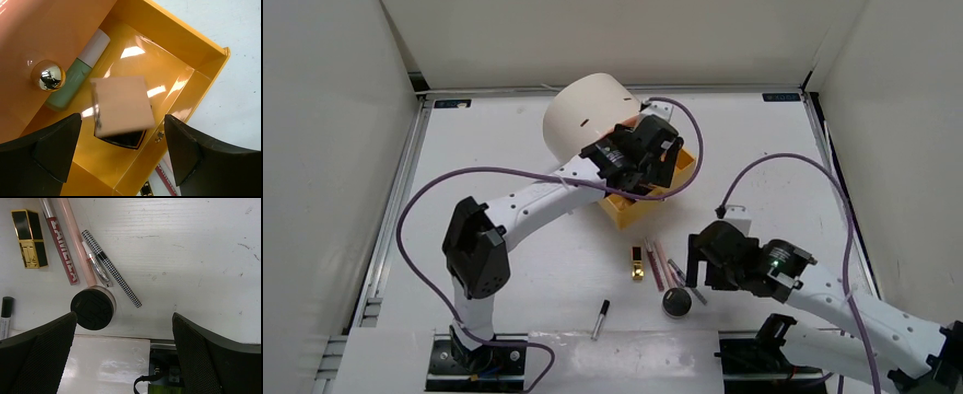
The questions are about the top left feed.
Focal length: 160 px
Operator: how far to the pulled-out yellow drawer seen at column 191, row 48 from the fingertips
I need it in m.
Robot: 0.110 m
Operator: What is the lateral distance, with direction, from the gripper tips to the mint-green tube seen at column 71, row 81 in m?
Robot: Left 0.065 m
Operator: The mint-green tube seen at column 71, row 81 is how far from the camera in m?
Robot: 0.200 m
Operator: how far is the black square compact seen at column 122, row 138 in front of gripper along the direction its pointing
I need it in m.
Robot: 0.010 m
